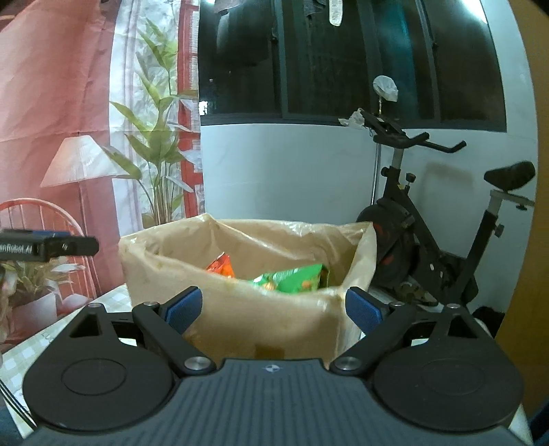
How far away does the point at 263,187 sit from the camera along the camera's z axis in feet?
4.364

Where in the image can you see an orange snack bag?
[220,266]

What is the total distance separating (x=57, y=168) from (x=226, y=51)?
1.239m

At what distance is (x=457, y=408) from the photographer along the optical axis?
32 millimetres

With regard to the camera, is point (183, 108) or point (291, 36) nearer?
point (183, 108)

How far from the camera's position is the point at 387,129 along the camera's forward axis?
1181 mm

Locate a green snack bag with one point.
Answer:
[292, 278]

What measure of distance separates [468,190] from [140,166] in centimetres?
141.6

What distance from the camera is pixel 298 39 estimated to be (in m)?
1.381

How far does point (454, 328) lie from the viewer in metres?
0.069

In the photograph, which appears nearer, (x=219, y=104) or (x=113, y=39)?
(x=113, y=39)

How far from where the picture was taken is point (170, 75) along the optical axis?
717 mm

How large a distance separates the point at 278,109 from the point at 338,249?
4.234ft

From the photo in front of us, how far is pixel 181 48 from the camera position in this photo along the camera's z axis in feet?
2.379

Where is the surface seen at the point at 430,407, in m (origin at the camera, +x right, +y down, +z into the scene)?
(0.032, 0.037, 0.035)

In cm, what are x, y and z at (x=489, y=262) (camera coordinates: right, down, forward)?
(104.6, 17.4, 89.6)

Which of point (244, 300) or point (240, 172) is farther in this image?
point (240, 172)

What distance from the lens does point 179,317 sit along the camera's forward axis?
9.7 centimetres

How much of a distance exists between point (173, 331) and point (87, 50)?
78.8 centimetres
